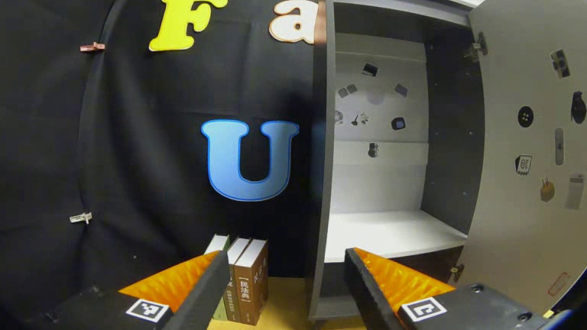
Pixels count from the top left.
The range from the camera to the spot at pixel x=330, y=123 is 38.8 centimeters.
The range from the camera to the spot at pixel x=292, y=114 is 80.1 centimeters.
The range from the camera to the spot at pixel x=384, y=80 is 68.6 centimeters.
